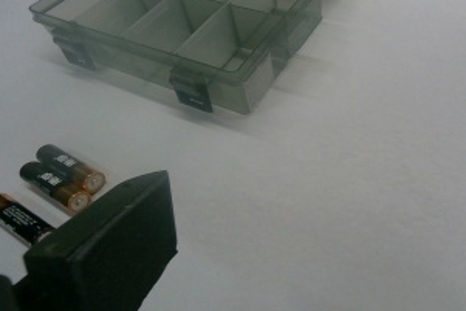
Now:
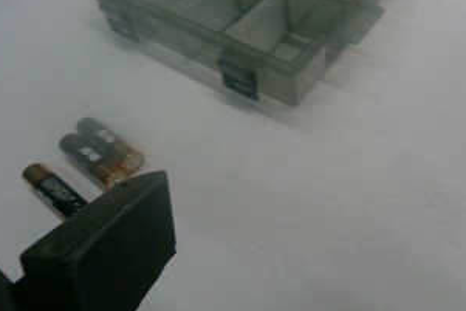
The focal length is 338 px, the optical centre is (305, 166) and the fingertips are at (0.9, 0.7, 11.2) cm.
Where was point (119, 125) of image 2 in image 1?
[78, 149]
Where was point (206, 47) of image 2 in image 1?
[158, 67]
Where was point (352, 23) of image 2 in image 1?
[293, 32]
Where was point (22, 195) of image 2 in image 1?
out of view
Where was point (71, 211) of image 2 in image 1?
[34, 234]
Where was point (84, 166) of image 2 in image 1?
[45, 191]
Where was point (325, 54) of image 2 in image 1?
[272, 63]
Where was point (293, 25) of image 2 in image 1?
[242, 40]
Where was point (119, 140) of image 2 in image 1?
[79, 162]
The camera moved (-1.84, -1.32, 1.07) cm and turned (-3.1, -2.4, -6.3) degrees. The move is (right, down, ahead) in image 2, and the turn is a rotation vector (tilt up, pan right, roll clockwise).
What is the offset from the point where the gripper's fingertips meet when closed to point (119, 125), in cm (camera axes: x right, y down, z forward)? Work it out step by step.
Match in image 1: (78, 149)
Lens distortion: small
Without the rotation = (78, 149) rotated by (3.1, 2.4, 6.3) degrees = (101, 108)
Shift in x = 101 − 119 = -18 px
Pixels from centre = 101 − 305 = -204 px
Depth = (focal length × move right − pixels from centre × move ahead) / shift = (338 × (-1.84) − (-204) × 1.07) / (-18) = (-621.92 − (-218.28)) / (-18) = -403.64 / (-18) = 22.4 cm
Right of the camera ≈ -12.5 cm
Down from the camera ≈ -2.8 cm
From the fingertips = (right, down, depth) − fingertips = (-12.5, -2.8, 22.4) − (0.9, 0.7, 11.2) = (-13.4, -3.5, 11.2) cm
Between the fingers? no
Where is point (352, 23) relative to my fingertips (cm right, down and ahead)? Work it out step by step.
Match in image 1: (293, 32)
Lens distortion: small
Without the rotation = (293, 32) rotated by (3.1, 2.4, 6.3) degrees = (323, 11)
Shift in x = 323 − 352 = -29 px
Pixels from centre = 323 − 305 = 18 px
Depth = (focal length × move right − pixels from centre × move ahead) / shift = (338 × (-1.84) − 18 × 1.07) / (-29) = (-621.92 − 19.26) / (-29) = -641.18 / (-29) = 22.1 cm
Right of the camera = (x − centre x) × depth / focal length = (352 − 305) × 22.1 / 338 = 3.1 cm
Down from the camera = (y − centre y) × depth / focal length = (23 − 166) × 22.1 / 338 = -9.4 cm
From the fingertips = (right, down, depth) − fingertips = (3.1, -9.4, 22.1) − (0.9, 0.7, 11.2) = (2.2, -10.1, 10.9) cm
Between the fingers? no
